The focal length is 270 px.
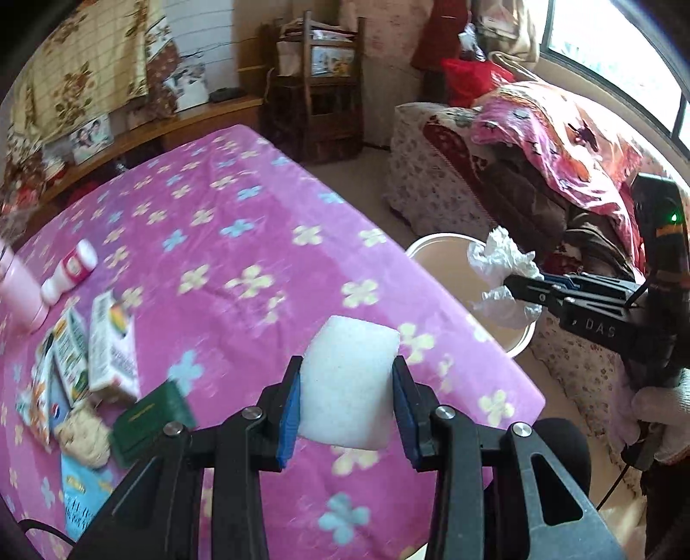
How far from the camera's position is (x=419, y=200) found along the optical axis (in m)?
0.891

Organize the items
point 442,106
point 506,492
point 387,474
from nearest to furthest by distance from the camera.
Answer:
1. point 506,492
2. point 387,474
3. point 442,106

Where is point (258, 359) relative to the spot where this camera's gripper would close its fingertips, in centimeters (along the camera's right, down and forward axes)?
(-7.3, 2.0, 8.4)

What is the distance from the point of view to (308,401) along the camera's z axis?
0.101 m

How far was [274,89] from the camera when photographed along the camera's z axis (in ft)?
3.876

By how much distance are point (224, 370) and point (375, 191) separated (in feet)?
3.817

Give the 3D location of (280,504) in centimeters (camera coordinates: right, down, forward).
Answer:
(-4.7, 15.2, 14.4)

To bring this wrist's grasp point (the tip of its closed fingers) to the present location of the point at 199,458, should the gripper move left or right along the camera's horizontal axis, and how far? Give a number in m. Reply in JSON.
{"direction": "left", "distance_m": 0.042}

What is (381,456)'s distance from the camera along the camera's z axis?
0.571 ft

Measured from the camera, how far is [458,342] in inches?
9.44

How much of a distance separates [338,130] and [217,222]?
1.217 meters

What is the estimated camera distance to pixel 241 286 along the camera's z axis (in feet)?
0.855

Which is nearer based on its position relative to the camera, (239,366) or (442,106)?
(239,366)

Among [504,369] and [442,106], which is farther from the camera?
[442,106]

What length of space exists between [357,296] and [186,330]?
0.571 ft

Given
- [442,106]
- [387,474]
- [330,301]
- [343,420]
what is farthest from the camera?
[442,106]

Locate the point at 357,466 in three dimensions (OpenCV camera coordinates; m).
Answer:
(0.010, 0.127, 0.168)

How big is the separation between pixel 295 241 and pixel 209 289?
11.5cm

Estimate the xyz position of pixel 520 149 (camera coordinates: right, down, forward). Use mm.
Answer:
(433, -362, 471)

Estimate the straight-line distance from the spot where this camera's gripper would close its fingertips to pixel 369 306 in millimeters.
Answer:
133

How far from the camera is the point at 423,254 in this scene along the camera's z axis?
467mm

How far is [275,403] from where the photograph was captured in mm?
81

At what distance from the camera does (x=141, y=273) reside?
26.0 cm

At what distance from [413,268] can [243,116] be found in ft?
4.354

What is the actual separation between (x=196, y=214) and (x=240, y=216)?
0.077 m

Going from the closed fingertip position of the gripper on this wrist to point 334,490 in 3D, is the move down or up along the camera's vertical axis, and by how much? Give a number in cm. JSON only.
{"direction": "down", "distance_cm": 10.7}

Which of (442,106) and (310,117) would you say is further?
(310,117)
